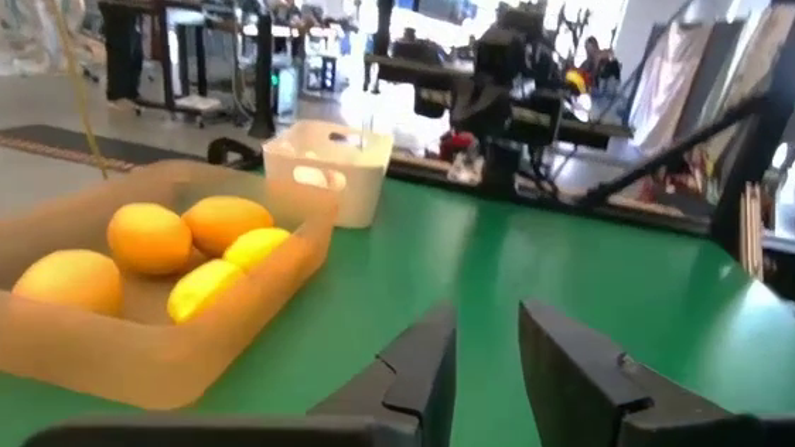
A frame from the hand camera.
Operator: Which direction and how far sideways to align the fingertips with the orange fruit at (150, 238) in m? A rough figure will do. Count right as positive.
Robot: -0.25
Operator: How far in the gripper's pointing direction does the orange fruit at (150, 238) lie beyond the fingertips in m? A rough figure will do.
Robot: 0.25
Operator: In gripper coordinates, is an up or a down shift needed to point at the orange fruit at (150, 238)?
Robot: down
